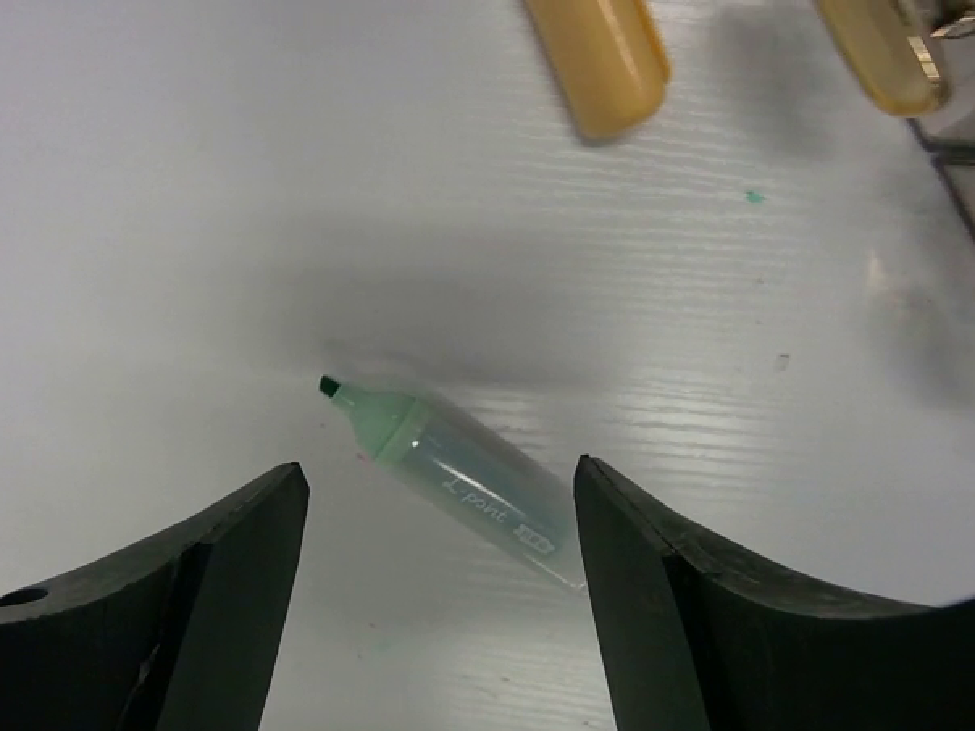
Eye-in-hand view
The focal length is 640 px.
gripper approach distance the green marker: 20 millimetres
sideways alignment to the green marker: Right 5 millimetres
